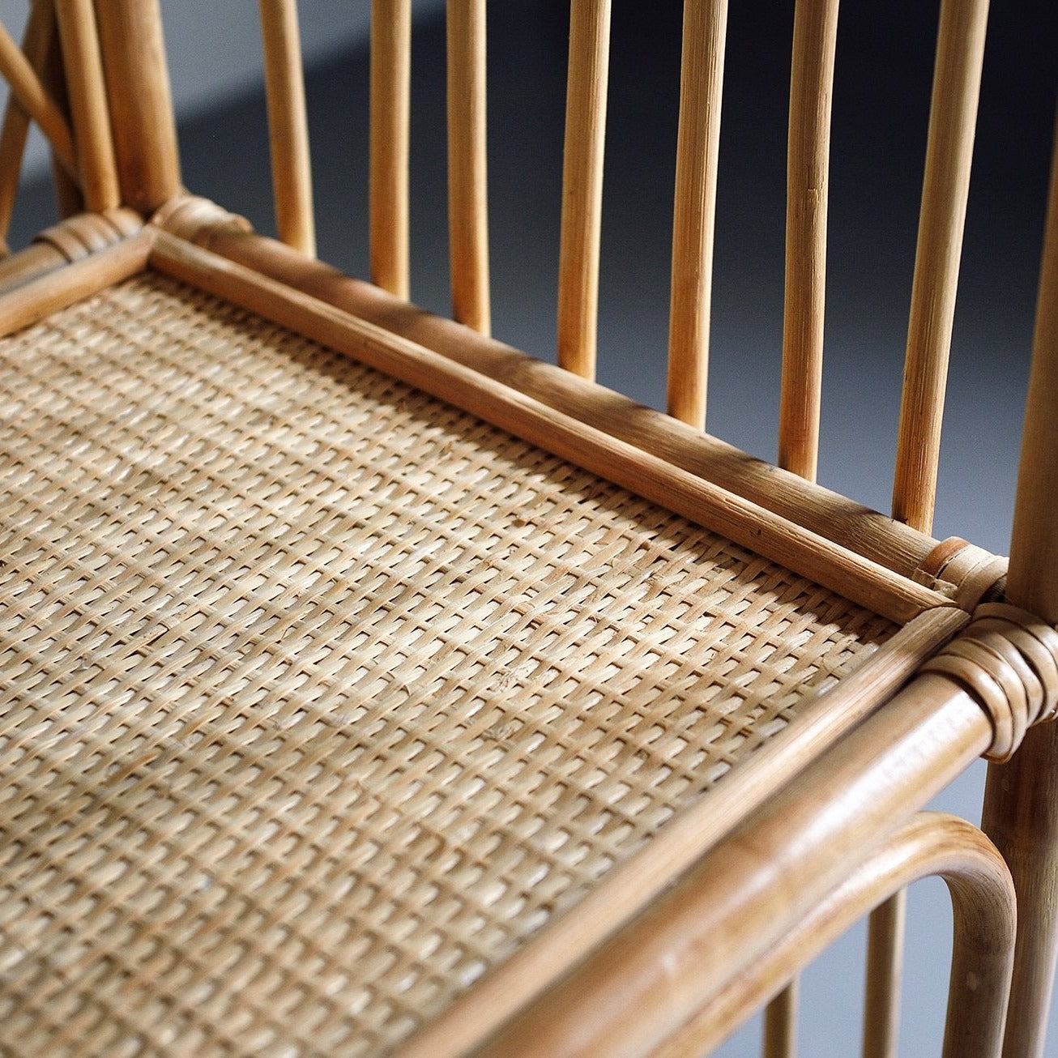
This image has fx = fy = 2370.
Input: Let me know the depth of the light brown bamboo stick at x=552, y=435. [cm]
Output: About 81.7 centimetres
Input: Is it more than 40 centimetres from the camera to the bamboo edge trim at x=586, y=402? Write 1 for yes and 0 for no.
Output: 1
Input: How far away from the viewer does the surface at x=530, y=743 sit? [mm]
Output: About 720 millimetres
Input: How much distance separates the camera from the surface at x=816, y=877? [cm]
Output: About 66.2 centimetres
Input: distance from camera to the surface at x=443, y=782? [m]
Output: About 0.711 metres
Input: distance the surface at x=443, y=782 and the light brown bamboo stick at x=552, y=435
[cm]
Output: About 15.5 centimetres
